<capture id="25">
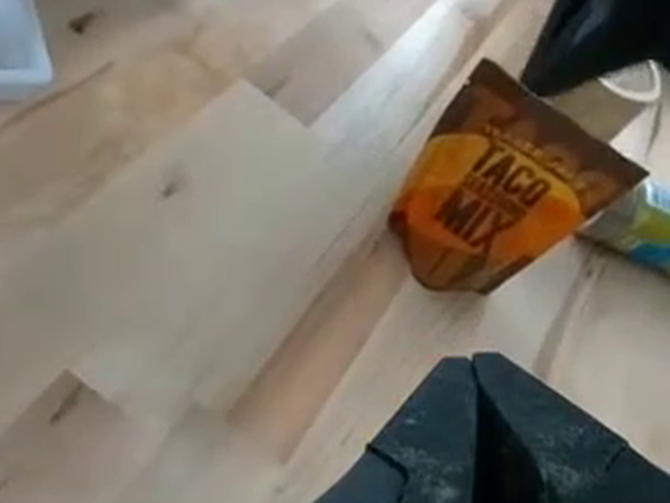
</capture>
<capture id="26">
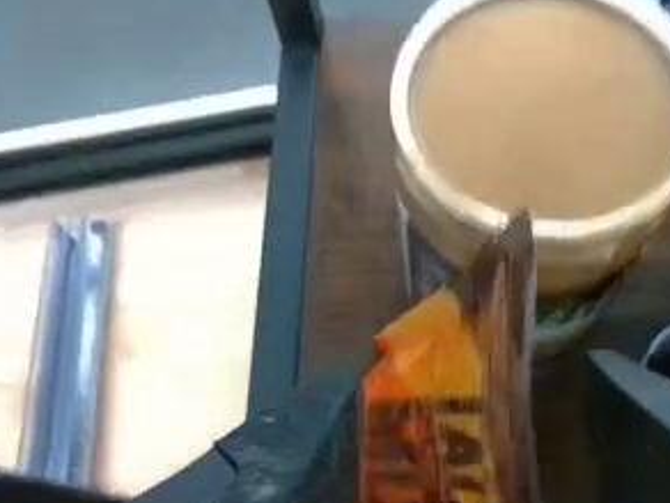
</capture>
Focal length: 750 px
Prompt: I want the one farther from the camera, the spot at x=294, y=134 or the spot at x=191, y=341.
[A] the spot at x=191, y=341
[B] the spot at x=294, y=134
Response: A

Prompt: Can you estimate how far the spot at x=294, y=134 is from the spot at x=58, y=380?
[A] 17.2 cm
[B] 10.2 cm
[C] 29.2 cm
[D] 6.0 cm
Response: A

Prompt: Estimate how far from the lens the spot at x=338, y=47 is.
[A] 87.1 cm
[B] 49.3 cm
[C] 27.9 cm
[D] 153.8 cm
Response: C

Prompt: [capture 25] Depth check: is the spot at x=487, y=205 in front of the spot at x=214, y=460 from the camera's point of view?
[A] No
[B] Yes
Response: A

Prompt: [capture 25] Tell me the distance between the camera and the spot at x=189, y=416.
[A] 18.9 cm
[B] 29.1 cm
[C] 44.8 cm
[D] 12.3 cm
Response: B

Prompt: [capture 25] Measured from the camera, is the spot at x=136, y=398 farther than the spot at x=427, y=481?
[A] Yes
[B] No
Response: A

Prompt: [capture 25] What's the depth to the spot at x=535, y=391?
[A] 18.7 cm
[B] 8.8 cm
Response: B

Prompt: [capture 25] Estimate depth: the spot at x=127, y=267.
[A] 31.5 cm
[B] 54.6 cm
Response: A

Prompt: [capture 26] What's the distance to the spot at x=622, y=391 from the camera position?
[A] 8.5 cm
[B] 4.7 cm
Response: A

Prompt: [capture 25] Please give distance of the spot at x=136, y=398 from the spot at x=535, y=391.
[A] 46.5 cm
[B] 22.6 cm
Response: B

